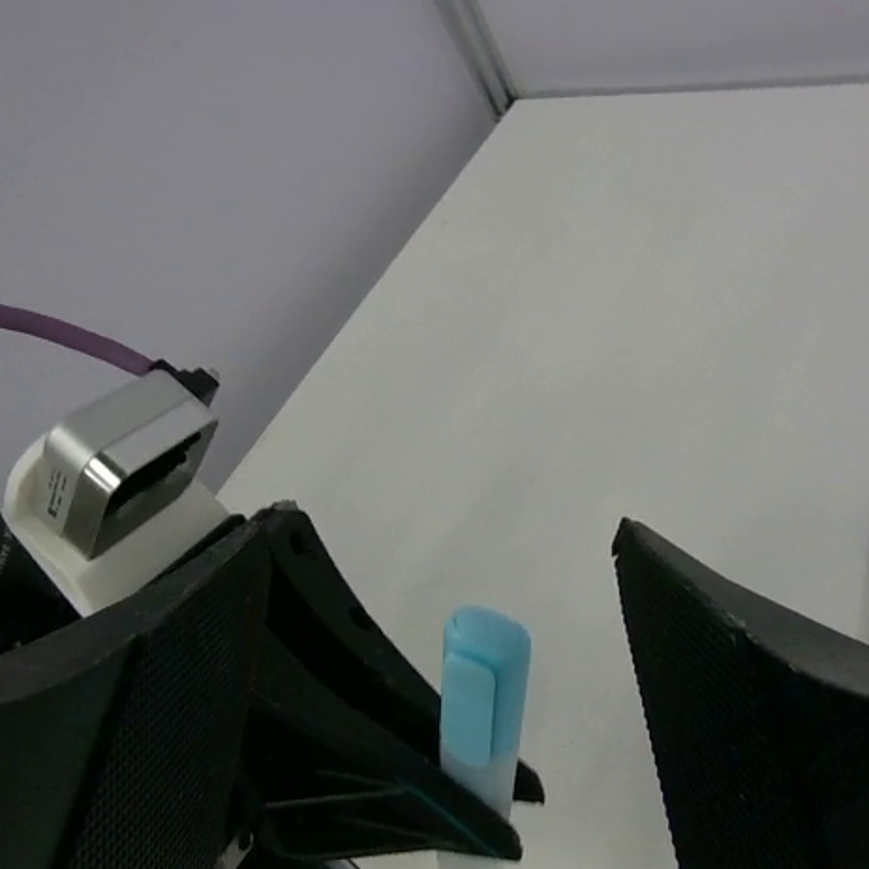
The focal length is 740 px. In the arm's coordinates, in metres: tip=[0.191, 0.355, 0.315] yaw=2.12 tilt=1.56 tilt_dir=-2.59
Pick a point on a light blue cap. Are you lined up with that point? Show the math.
Light blue cap: pixel (485, 650)
Spot straight below the gripper: (725, 832)
Gap right in the image ≈ -0.013 m
Gap up in the image ≈ 0.000 m
Image right, in the arm's axes = (cos(yaw), sin(yaw)) = (cos(2.12), sin(2.12)) = (-0.522, 0.853)
Image up, in the arm's axes = (-sin(yaw), cos(yaw)) = (-0.853, -0.522)
Move = gap right × image right + gap up × image up = -0.013 × (-0.522, 0.853) + 0.000 × (-0.853, -0.522) = (0.007, -0.011) m
Goal = tip + move = (0.191, 0.355) + (0.007, -0.011) = (0.198, 0.344) m
Length of the move = √(0.007² + (-0.011)²) = 0.013 m
Lined up (within 0.02 m)? 0.013 < 0.02, so yes
